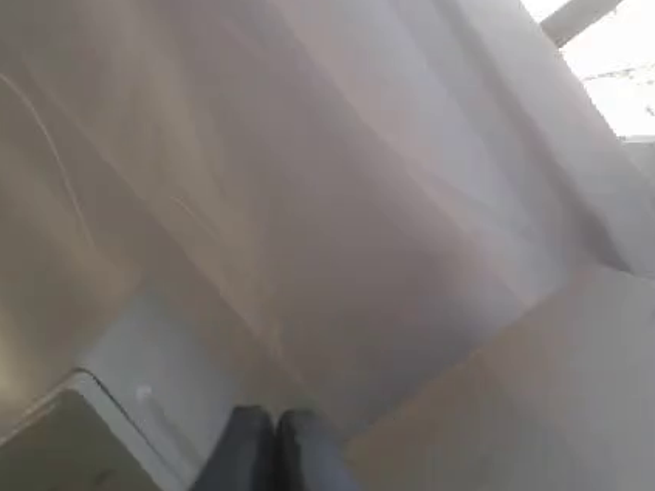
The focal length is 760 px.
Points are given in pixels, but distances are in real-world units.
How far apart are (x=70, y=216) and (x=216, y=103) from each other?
19.0 centimetres

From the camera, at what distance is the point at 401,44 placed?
0.792 m

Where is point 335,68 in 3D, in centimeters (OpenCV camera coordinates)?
(0.7, -18.0, 78.7)

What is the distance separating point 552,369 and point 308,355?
266 mm

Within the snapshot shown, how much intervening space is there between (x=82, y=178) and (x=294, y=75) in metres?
0.242

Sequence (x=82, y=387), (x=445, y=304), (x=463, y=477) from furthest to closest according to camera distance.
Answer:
1. (x=445, y=304)
2. (x=463, y=477)
3. (x=82, y=387)

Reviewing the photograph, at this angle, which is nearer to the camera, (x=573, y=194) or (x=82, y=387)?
(x=82, y=387)

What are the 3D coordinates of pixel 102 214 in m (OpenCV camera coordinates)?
(-0.233, -0.032, 0.780)

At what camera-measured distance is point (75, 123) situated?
758mm

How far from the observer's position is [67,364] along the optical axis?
42.5 cm

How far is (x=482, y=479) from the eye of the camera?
1.953 ft

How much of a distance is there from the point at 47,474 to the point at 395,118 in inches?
21.44

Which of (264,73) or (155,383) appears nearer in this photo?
(155,383)

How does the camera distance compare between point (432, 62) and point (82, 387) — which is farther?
point (432, 62)

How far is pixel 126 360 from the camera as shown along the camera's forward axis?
17.91 inches

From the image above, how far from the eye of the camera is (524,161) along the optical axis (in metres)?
0.839

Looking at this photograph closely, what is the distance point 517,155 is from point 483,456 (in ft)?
1.140

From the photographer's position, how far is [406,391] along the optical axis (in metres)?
0.858

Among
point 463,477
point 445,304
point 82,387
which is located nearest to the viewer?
point 82,387

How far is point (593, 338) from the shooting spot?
2.267 feet

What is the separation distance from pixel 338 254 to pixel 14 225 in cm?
33.9

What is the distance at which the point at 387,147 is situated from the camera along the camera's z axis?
2.659ft

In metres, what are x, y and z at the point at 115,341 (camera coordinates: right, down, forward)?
(-0.130, 0.059, 0.459)
